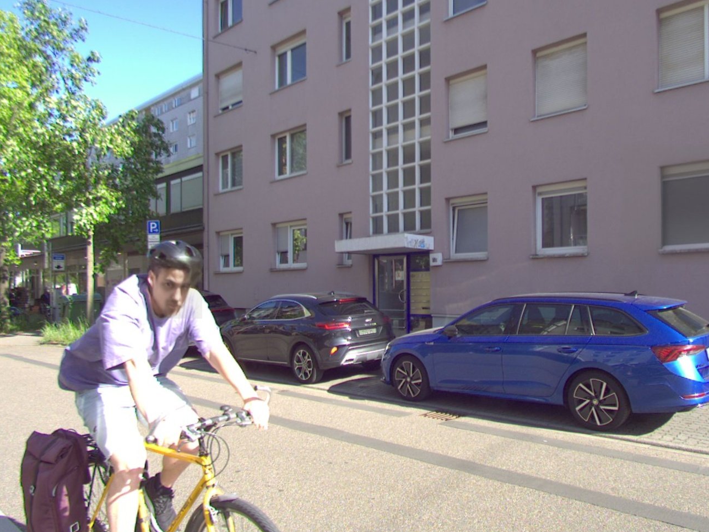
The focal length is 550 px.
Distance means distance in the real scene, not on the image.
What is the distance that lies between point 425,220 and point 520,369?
24.5 ft

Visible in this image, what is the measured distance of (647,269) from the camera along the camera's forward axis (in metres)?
9.45

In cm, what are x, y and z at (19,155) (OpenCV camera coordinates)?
(-1097, -353, 1913)

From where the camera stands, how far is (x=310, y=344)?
30.4ft

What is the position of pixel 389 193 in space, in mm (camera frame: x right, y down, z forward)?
(936, -1798, 14191)

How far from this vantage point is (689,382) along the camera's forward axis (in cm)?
520

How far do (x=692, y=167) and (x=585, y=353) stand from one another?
5321 mm

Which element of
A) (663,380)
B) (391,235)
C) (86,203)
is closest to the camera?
(663,380)

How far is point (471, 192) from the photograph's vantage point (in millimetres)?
12196

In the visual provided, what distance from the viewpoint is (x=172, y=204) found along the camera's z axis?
27.1 metres

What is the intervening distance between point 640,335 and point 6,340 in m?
21.7

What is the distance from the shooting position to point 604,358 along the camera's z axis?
5.72 metres

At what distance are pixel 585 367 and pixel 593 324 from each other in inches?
18.4

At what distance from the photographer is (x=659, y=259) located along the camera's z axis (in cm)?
929

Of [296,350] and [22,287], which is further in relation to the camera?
[22,287]

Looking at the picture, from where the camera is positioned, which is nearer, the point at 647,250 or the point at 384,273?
the point at 647,250

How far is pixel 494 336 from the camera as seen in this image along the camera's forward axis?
21.9 ft

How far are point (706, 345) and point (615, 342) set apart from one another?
0.86m

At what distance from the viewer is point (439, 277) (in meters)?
12.8

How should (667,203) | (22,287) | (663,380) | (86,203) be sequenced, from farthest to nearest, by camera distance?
(22,287) → (86,203) → (667,203) → (663,380)

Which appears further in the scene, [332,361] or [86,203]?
[86,203]

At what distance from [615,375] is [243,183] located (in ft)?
49.6

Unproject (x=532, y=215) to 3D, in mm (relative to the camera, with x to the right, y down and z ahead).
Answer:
(3688, -1016, 11116)
